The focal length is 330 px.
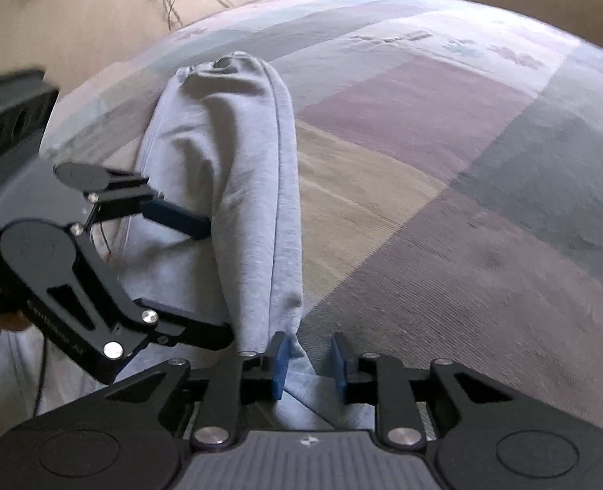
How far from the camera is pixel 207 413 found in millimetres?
64

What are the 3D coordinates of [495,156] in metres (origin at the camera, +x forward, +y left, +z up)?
(0.240, -0.167, 0.080)

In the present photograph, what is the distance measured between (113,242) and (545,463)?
0.31 metres

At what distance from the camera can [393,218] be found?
0.22 metres

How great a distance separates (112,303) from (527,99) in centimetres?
45.0

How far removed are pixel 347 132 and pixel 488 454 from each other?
287 mm

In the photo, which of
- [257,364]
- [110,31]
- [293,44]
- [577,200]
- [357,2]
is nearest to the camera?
[257,364]

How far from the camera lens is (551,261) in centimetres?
17.1

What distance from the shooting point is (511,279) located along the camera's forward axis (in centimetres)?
17.1

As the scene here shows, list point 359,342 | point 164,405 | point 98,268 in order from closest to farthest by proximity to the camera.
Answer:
point 164,405 → point 98,268 → point 359,342

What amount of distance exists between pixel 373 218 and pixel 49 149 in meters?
0.66

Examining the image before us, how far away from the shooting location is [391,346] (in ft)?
0.53

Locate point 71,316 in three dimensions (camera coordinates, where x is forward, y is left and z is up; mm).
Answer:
(104, 92, -27)

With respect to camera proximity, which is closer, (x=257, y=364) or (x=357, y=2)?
(x=257, y=364)

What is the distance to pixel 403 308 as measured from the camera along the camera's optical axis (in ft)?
0.57

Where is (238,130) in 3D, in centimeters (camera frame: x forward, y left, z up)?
(28.3, 5.8, 10.5)

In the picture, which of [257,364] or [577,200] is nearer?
[257,364]

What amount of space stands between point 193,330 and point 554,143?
0.35 metres

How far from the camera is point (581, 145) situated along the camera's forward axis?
0.781 ft

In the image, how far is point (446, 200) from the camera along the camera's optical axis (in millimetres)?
219

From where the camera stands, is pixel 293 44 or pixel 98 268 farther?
pixel 293 44

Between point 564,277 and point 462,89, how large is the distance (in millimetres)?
264

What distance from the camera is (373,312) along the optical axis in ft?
0.58
